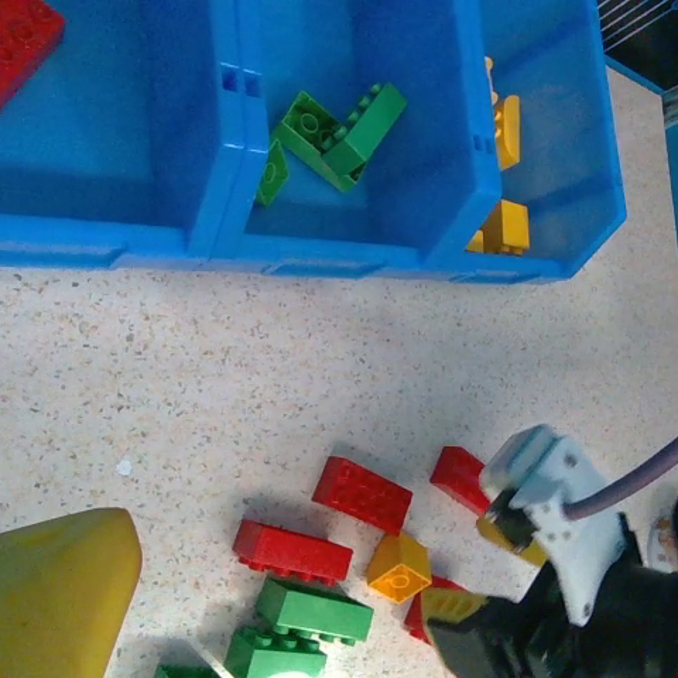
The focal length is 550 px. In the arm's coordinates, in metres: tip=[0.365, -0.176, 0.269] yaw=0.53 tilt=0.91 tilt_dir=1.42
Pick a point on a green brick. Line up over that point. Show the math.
Green brick: pixel (256, 653)
Spot straight below the gripper: (108, 471)
Gap right in the image ≈ 0.075 m
Gap up in the image ≈ -0.097 m
Image right, in the arm's axes = (cos(yaw), sin(yaw)) = (cos(0.53), sin(0.53)) = (0.863, 0.506)
Image up, in the arm's axes = (-sin(yaw), cos(yaw)) = (-0.506, 0.863)
Move = gap right × image right + gap up × image up = 0.075 × (0.863, 0.506) + (-0.097) × (-0.506, 0.863) = (0.114, -0.046) m
Goal = tip + move = (0.365, -0.176) + (0.114, -0.046) = (0.479, -0.222) m
Distance to move = √(0.114² + (-0.046)²) = 0.123 m
Lined up to begin with (within 0.02 m)? 0.123 ≥ 0.02, so no
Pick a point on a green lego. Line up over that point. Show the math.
Green lego: pixel (307, 610)
Spot straight below the gripper: (108, 471)
Gap right in the image ≈ 0.105 m
Gap up in the image ≈ -0.080 m
Image right, in the arm's axes = (cos(yaw), sin(yaw)) = (cos(0.53), sin(0.53)) = (0.863, 0.506)
Image up, in the arm's axes = (-sin(yaw), cos(yaw)) = (-0.506, 0.863)
Move = gap right × image right + gap up × image up = 0.105 × (0.863, 0.506) + (-0.080) × (-0.506, 0.863) = (0.131, -0.016) m
Goal = tip + move = (0.365, -0.176) + (0.131, -0.016) = (0.496, -0.192) m
Distance to move = √(0.131² + (-0.016)²) = 0.132 m
Lined up to begin with (within 0.02 m)? 0.132 ≥ 0.02, so no
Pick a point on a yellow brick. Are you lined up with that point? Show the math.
Yellow brick: pixel (397, 572)
Spot straight below the gripper: (108, 471)
Gap right in the image ≈ 0.177 m
Gap up in the image ≈ -0.070 m
Image right, in the arm's axes = (cos(yaw), sin(yaw)) = (cos(0.53), sin(0.53)) = (0.863, 0.506)
Image up, in the arm's axes = (-sin(yaw), cos(yaw)) = (-0.506, 0.863)
Move = gap right × image right + gap up × image up = 0.177 × (0.863, 0.506) + (-0.070) × (-0.506, 0.863) = (0.188, 0.029) m
Goal = tip + move = (0.365, -0.176) + (0.188, 0.029) = (0.553, -0.147) m
Distance to move = √(0.188² + 0.029²) = 0.190 m
Lined up (within 0.02 m)? 0.190 ≥ 0.02, so no
